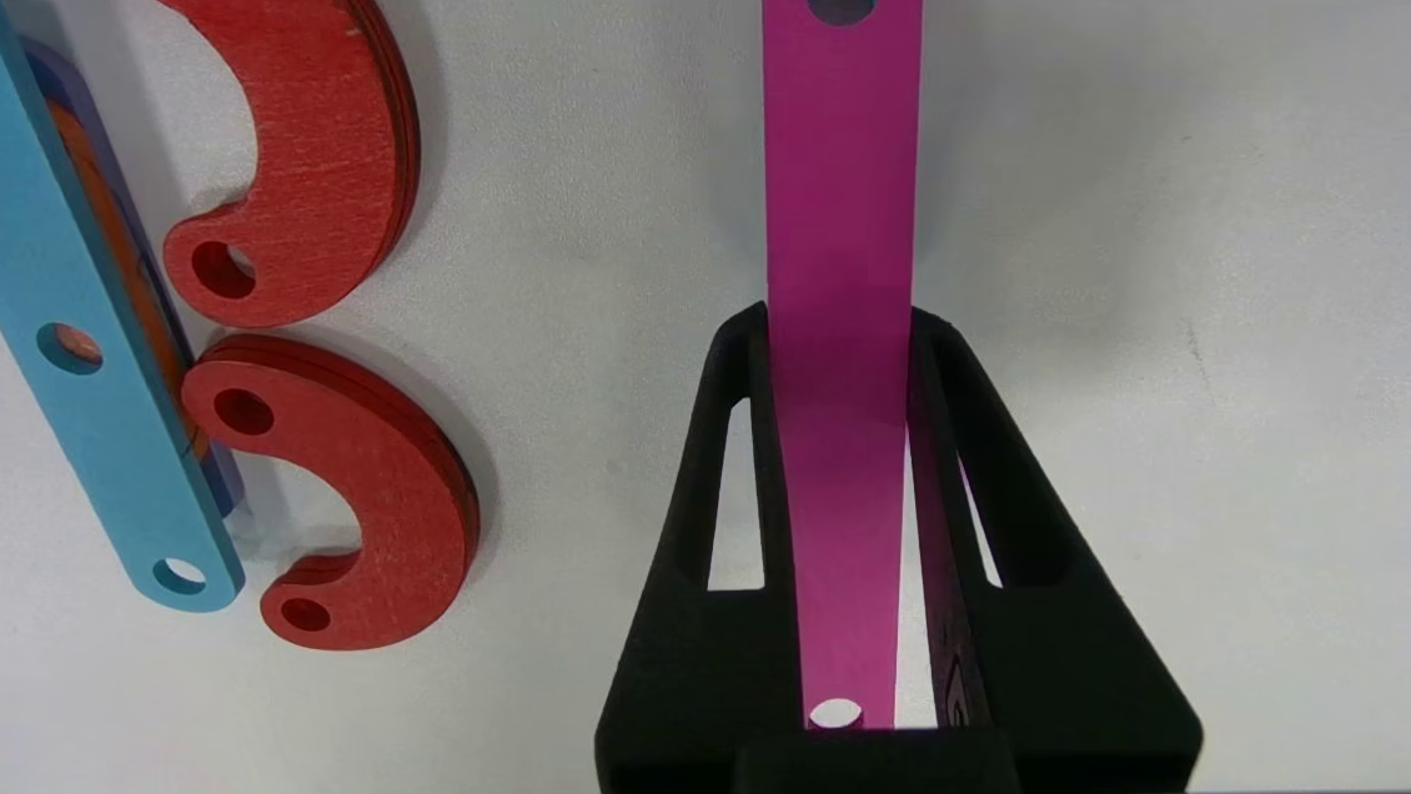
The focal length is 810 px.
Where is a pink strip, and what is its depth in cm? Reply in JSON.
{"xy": [840, 70], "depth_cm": 9.6}
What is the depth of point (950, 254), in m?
0.128
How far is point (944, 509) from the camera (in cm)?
8.8
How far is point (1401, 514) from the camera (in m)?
0.152
